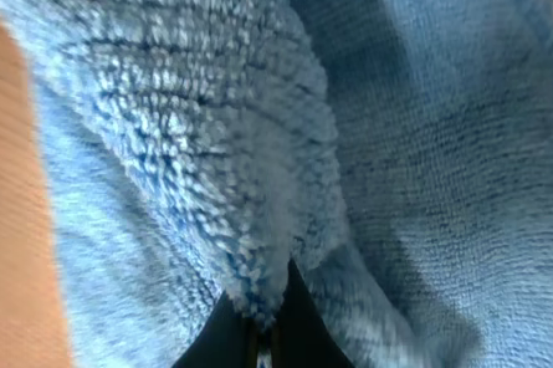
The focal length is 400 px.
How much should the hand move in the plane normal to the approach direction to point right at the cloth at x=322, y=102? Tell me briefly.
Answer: Shift 1.5 cm right and 3.8 cm up.
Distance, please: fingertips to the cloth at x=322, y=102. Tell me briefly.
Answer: My estimate: 4.8 cm.
